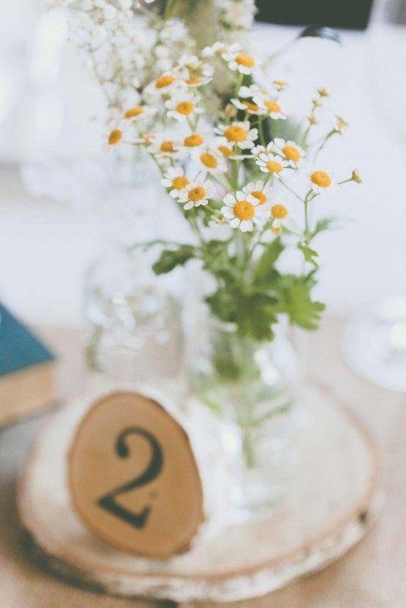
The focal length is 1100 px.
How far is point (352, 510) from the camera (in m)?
0.674
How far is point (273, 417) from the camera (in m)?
0.687
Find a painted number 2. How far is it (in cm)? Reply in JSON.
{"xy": [134, 482], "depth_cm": 63.1}
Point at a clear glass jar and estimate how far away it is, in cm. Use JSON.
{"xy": [249, 412], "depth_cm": 67.7}
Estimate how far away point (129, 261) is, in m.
0.744
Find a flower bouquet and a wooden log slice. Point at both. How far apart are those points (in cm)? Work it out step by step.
Flower bouquet: at (240, 235), depth ≈ 59.5 cm
Wooden log slice: at (234, 549), depth ≈ 65.4 cm
Difference across the image ≈ 18.3 cm
Depth difference = 65.4 - 59.5 = 5.9 cm
Straight-line distance = sqrt(difference across the image^2 + depth difference^2) = sqrt(18.3^2 + 5.9^2) = 19.2 cm
